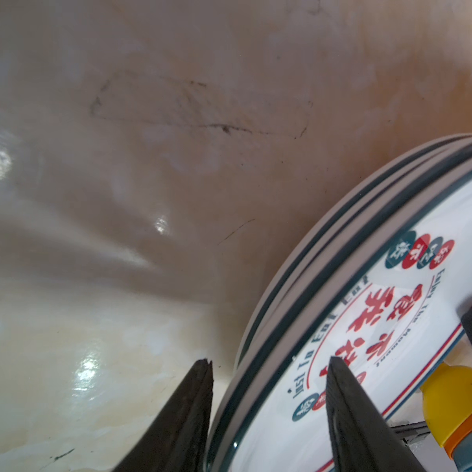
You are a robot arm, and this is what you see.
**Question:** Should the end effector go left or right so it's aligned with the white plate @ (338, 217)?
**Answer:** Right, no doubt.

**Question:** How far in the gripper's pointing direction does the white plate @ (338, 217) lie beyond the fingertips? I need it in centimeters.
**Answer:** About 2.2 cm along the axis.

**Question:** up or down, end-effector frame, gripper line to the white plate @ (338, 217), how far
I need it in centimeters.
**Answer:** Should be 4.8 cm up.

